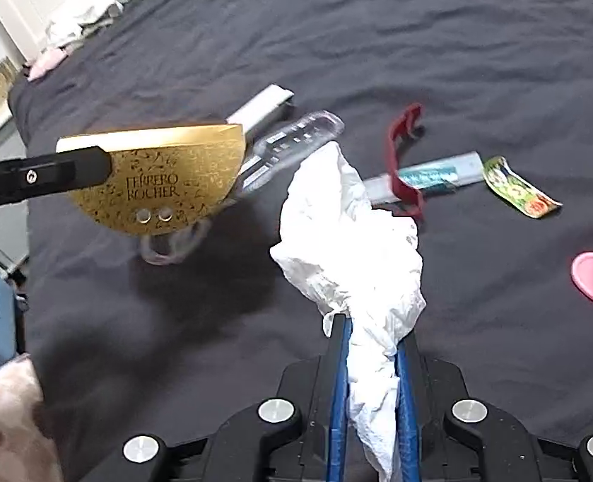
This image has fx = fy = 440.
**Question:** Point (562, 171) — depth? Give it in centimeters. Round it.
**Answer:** The camera is 23 centimeters from point (562, 171).

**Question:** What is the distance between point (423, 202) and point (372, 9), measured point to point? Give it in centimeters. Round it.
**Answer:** I'd say 34 centimeters.

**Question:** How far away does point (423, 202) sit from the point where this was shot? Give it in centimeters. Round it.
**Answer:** I'd say 27 centimeters.

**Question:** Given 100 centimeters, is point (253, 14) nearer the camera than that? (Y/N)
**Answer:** Y.

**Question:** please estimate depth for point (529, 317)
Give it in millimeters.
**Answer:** About 192 millimeters.

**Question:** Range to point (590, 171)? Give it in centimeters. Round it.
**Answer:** The depth is 22 centimeters.

